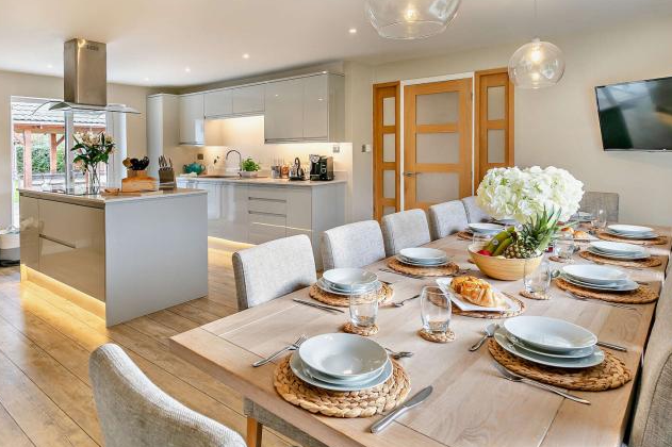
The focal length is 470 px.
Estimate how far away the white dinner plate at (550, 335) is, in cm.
116.9
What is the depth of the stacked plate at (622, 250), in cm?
215.2
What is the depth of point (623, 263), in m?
2.10
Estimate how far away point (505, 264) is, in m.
1.80
